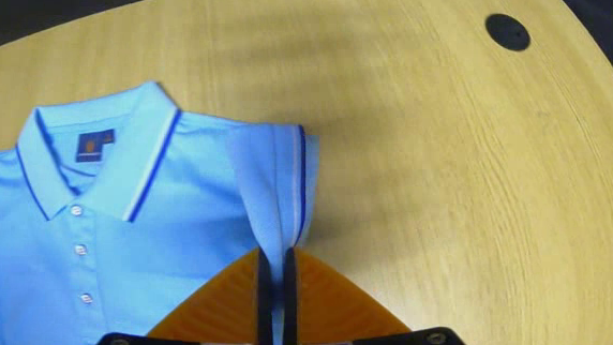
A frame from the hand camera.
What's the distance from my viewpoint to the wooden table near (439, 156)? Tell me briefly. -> 0.255 m or so.
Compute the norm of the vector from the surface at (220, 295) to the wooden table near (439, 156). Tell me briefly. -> Around 0.204 m, point to point.
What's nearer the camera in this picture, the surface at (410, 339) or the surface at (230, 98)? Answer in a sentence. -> The nearer one is the surface at (410, 339).
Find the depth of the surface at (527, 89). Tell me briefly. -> Maybe 0.273 m.
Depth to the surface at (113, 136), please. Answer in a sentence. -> The depth is 0.259 m.
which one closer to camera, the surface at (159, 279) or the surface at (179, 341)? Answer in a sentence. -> The nearer one is the surface at (179, 341).
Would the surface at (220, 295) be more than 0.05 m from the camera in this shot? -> yes
